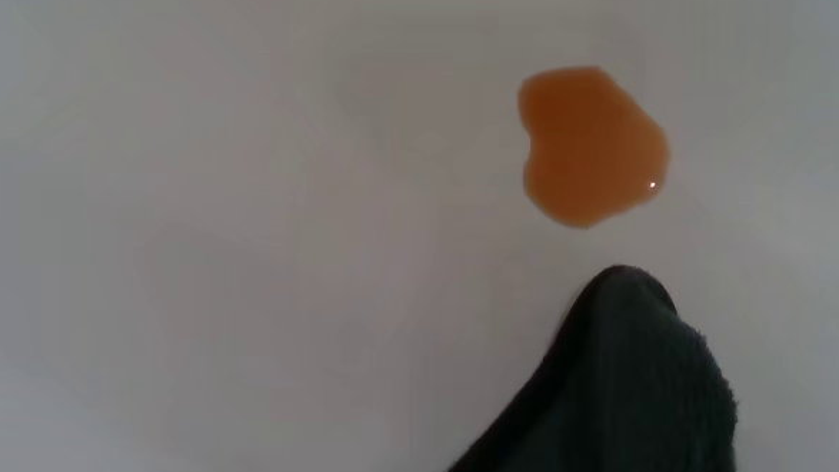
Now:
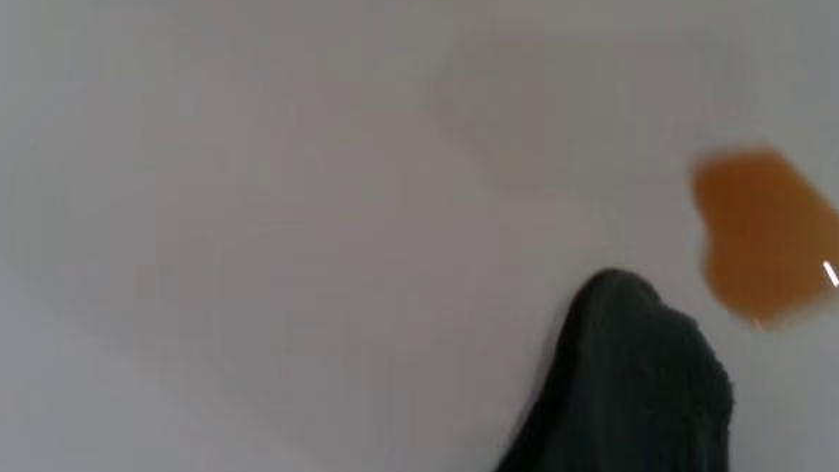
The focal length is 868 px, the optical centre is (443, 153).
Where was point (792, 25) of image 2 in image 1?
out of view
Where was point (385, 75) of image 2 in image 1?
out of view
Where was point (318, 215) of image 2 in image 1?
[129, 122]
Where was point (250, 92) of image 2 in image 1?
out of view
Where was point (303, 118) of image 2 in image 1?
[114, 23]
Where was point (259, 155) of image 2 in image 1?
[64, 62]
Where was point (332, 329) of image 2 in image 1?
[143, 237]
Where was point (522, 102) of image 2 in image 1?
[351, 5]
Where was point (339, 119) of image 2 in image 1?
[154, 24]
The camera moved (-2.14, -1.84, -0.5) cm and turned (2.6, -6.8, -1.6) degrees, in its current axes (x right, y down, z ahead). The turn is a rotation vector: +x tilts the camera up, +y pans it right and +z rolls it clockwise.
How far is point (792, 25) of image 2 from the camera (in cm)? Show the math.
Same point in image 1: out of view, so can't triangulate
Depth by eye ~ 31.0 cm
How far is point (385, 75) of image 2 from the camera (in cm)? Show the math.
Same point in image 1: out of view, so can't triangulate
Depth by eye ~ 30.0 cm
